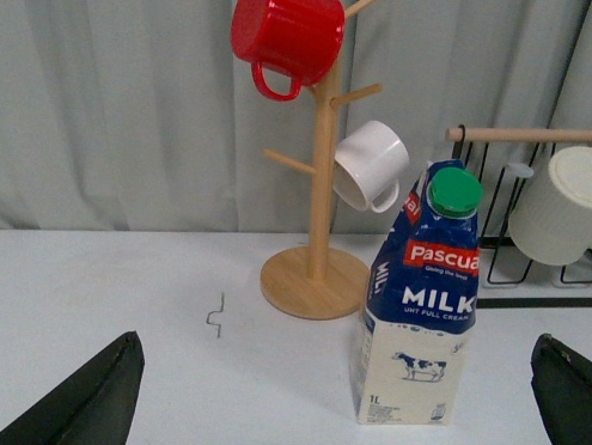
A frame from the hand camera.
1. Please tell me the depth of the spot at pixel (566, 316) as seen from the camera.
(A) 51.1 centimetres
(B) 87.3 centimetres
A
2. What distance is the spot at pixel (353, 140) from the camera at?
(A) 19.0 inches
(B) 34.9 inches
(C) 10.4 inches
A
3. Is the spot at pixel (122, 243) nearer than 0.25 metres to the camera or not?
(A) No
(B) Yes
A
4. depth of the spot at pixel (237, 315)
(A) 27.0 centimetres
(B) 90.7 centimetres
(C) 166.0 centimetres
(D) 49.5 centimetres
D
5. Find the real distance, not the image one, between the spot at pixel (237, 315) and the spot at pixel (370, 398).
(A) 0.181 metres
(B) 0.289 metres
A
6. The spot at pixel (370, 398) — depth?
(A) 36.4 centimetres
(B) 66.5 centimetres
A
